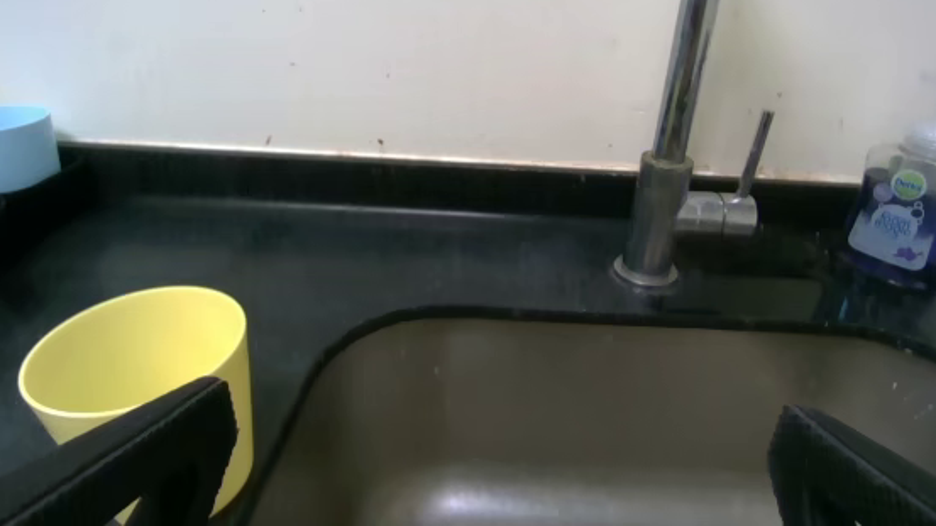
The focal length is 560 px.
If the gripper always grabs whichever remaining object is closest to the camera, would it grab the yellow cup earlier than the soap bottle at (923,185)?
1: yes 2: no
1: yes
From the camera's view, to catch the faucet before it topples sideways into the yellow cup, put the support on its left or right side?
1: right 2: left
2: left
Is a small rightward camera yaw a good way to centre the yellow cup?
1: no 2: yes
1: no
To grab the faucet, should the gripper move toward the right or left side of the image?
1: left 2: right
2: right
